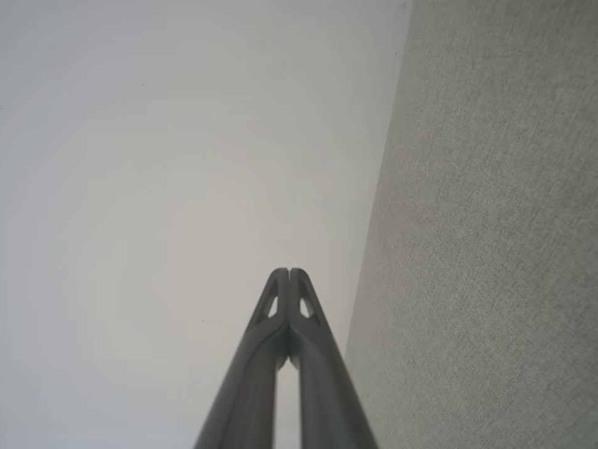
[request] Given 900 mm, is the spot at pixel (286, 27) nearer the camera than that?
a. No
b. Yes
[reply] b
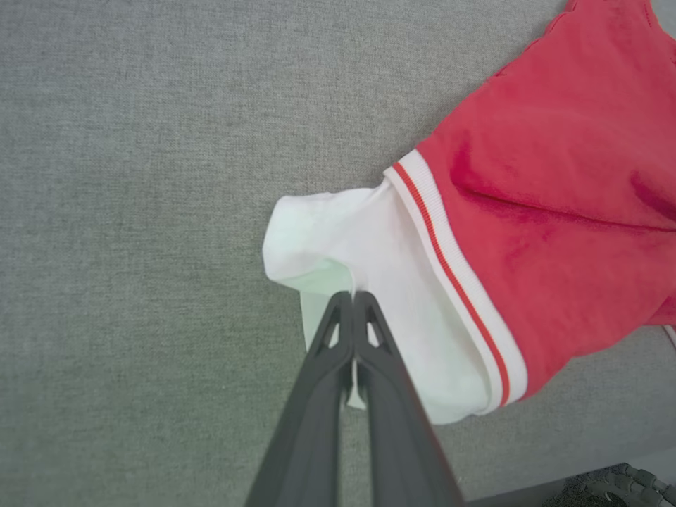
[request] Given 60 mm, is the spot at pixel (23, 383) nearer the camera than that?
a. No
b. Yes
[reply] a
